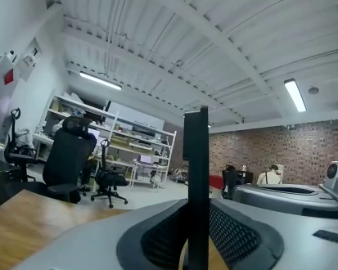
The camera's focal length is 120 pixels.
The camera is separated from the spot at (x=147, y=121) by 5.60 m.
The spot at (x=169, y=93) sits 3.55 m from the camera.
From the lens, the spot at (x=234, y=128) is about 3.77 m away.
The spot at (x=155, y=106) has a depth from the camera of 4.33 m.
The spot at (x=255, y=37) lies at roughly 1.15 m from the camera.
